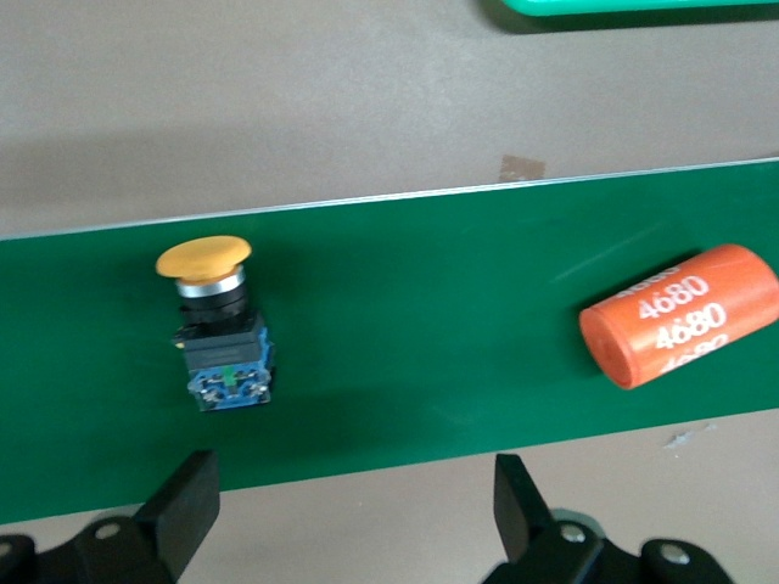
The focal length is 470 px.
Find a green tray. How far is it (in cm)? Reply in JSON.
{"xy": [420, 313], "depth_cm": 24.6}
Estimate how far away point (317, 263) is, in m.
0.234
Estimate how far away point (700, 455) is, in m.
0.376
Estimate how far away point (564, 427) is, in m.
0.271
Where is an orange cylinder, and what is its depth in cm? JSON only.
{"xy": [704, 303], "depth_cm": 23.2}
